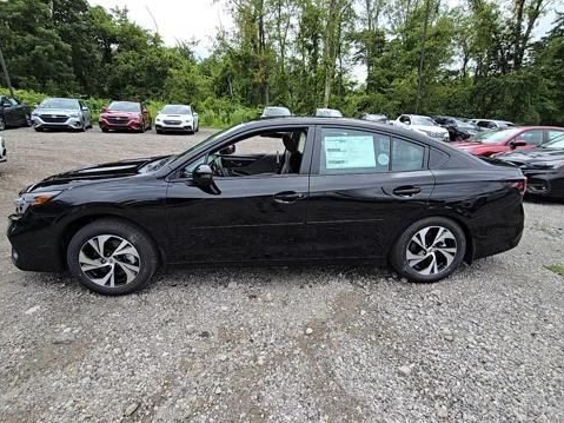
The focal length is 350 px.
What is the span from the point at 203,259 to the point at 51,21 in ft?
127

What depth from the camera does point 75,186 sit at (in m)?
2.78

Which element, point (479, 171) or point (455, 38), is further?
point (455, 38)

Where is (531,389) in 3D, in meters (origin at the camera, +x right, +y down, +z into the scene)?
(1.44, 1.03, 1.99)

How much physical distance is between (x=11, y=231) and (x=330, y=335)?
104 inches

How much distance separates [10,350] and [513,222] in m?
4.06

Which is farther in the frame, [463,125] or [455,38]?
[455,38]

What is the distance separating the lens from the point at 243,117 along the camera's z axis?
948 inches

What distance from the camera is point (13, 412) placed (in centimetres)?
185

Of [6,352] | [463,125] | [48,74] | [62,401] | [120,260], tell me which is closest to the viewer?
[62,401]

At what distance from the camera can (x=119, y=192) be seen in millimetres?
2715

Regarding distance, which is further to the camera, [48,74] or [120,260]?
[48,74]

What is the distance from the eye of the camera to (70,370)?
2.14m

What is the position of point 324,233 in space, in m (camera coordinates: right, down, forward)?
(0.36, 0.19, 2.90)

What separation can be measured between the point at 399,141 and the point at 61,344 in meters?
2.95

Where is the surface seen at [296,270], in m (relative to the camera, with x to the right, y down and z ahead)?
(0.14, 0.57, 3.34)

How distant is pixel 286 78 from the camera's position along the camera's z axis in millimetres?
31794

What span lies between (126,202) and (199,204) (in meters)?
0.55

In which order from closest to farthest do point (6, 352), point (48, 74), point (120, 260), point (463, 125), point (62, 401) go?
point (62, 401)
point (6, 352)
point (120, 260)
point (463, 125)
point (48, 74)

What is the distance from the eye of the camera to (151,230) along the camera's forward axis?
9.12 ft

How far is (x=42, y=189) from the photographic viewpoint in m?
2.86

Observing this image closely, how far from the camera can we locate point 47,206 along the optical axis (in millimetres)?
2735

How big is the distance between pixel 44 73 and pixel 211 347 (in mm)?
35341
